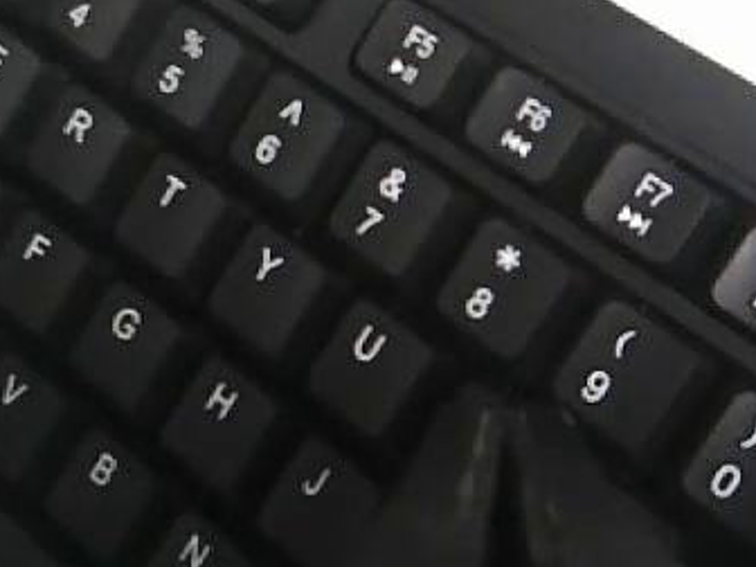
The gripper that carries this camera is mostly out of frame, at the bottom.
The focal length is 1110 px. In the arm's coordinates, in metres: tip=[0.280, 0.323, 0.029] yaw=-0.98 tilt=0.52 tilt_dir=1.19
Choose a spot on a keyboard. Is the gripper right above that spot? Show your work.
Keyboard: at (41, 145)
Spot straight below the gripper: (546, 514)
Gap right in the image ≈ -0.079 m
Gap up in the image ≈ 0.048 m
Image right, in the arm's axes = (cos(yaw), sin(yaw)) = (cos(-0.98), sin(-0.98)) = (0.557, -0.830)
Image up, in the arm's axes = (-sin(yaw), cos(yaw)) = (0.830, 0.557)
Move = gap right · image right + gap up · image up = -0.079 · (0.557, -0.830) + 0.048 · (0.830, 0.557) = (-0.004, 0.092) m
Target = tip + move = (0.280, 0.323) + (-0.004, 0.092) = (0.276, 0.415) m
Length of the move = √((-0.004)² + 0.092²) = 0.092 m
Lined up (within 0.02 m)? 0.092 ≥ 0.02, so no
